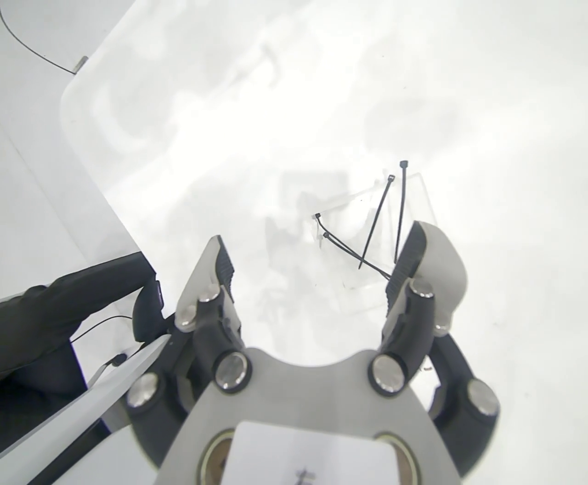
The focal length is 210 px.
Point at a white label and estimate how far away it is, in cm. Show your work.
Position in the image: (266, 453)
Endpoints: (229, 453), (394, 453)
Size in the image = 394 - 229 = 165 px
True size ≈ 3.4 cm
Depth = focal length * true size / size in the image = 210 * 3.4 / 165 = 4.3 cm
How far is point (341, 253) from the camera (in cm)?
20.4
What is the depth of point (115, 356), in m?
1.211
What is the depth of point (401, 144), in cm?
18.3
